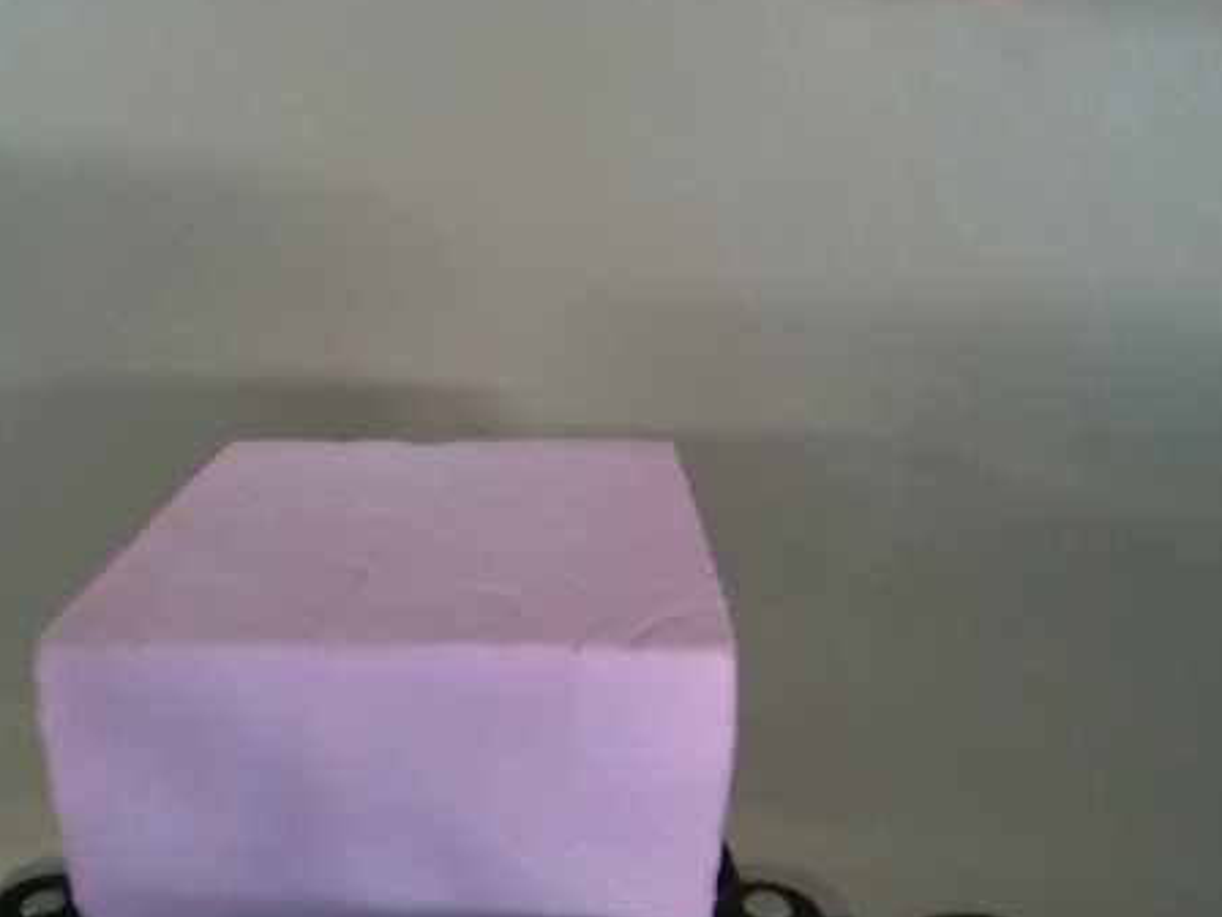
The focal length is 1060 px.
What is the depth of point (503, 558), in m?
0.109
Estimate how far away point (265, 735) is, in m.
0.095
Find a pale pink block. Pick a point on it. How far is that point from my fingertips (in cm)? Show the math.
Where the fingertips would meet: pixel (441, 832), depth ≈ 16.4 cm
Pale pink block: pixel (399, 694), depth ≈ 9.3 cm
Forward = object depth - fingertip depth = 9.3 - 16.4 = -7.1 cm
Right of the fingertips ≈ 0.1 cm
Down from the fingertips ≈ -3.9 cm
Distance = √(forward² + right² + down²) = √((-7.1)² + 0.1² + (-3.9)²) = 8.1 cm
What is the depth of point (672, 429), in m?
0.213
